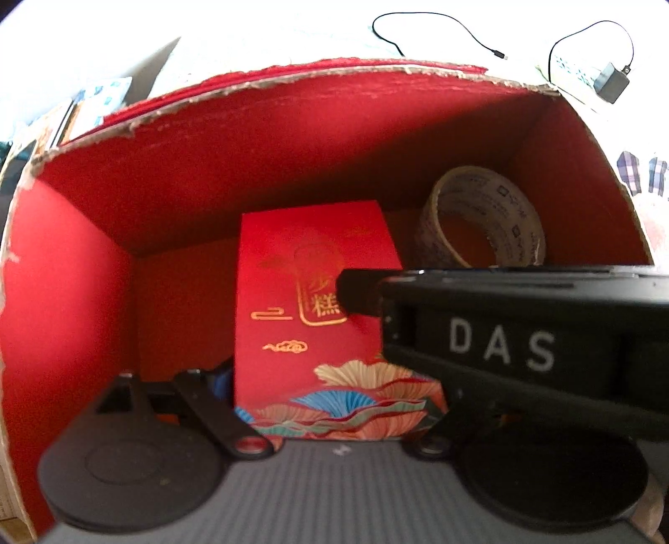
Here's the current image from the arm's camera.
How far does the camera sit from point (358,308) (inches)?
4.6 in

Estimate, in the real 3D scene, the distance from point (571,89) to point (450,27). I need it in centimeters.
22.3 cm

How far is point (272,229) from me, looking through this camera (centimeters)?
15.5 cm

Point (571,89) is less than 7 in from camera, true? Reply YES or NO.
NO

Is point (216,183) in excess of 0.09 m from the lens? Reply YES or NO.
YES

